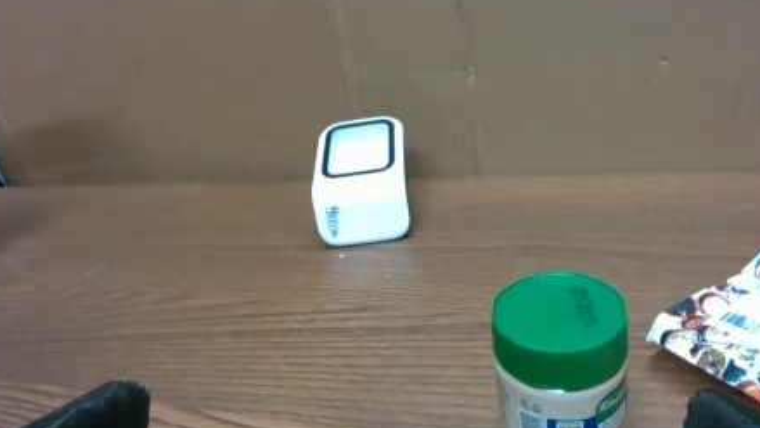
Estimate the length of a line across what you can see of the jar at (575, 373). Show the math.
Physical span: about 5.9 cm
Endpoints: (497, 373), (624, 373)
Span in pixels = 624 - 497 = 127 px
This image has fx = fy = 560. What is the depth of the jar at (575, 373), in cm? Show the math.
Depth = focal length * physical span / span in pixels = 560 * 5.9 / 127 = 26.0 cm
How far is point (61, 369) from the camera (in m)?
0.435
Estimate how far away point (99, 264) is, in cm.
59.6
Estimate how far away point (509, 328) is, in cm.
26.9
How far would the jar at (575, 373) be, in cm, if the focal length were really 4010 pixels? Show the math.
Depth = focal length * physical span / span in pixels = 4010 * 5.9 / 127 = 186.3 cm
